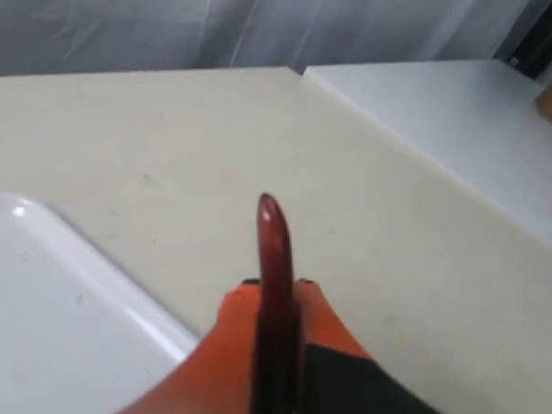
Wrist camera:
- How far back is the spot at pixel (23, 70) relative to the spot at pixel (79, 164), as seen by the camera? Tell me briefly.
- 19.7 cm, approximately.
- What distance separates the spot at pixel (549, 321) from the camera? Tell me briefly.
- 47.6 cm, roughly.
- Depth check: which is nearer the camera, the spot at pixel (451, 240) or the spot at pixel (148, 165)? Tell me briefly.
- The spot at pixel (148, 165), I think.
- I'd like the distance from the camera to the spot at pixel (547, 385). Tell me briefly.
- Roughly 39.6 cm from the viewpoint.
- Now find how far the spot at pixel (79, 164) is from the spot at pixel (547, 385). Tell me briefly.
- Just about 43.9 cm.
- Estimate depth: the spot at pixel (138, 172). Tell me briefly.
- 40.1 cm from the camera.
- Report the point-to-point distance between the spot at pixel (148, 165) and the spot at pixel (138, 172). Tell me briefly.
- Looks like 1.6 cm.
